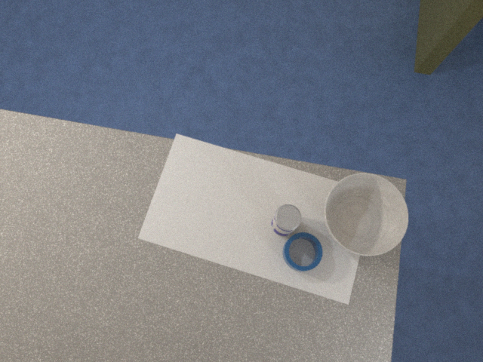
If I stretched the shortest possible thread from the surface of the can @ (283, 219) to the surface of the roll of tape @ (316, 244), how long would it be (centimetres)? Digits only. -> 0.8
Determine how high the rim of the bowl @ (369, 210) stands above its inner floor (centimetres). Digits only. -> 11.1
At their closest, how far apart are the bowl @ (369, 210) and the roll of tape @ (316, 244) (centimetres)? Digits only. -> 3.5
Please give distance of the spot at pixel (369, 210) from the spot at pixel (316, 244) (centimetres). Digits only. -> 18.8
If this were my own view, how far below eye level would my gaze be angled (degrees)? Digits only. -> 76
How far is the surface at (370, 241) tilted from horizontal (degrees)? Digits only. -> 49
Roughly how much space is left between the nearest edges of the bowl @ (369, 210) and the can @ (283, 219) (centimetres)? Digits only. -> 5.9
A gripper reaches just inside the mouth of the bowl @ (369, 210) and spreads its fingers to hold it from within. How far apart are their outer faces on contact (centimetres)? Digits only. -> 20.4
